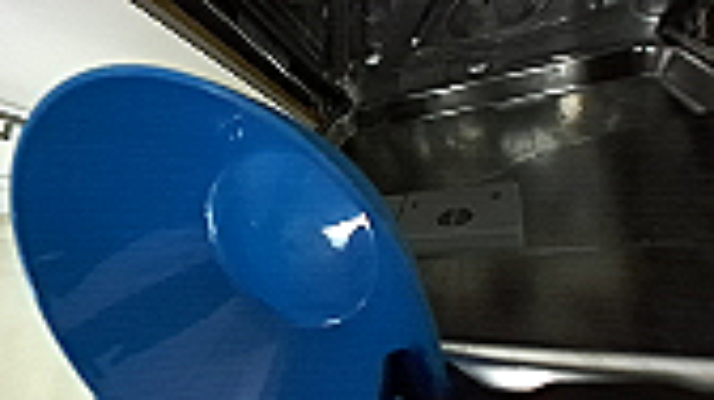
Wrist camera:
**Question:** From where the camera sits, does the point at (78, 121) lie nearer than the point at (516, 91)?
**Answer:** yes

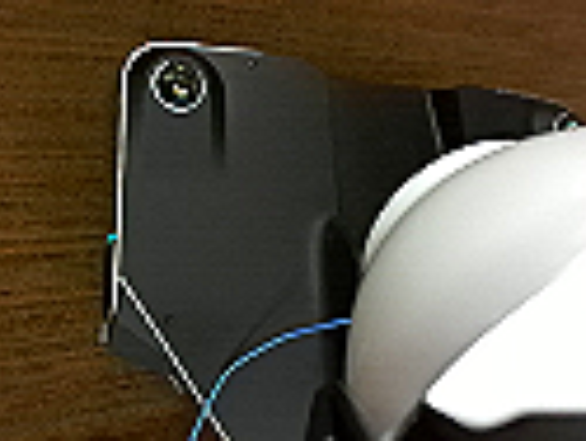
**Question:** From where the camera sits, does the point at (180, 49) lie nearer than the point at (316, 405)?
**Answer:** no

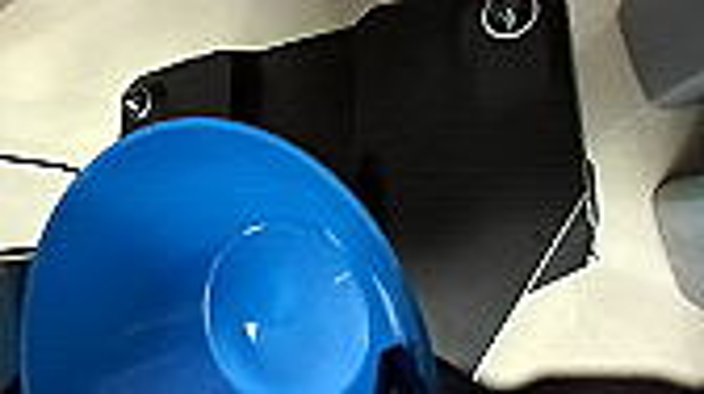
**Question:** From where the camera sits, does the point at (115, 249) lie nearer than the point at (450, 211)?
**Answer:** yes

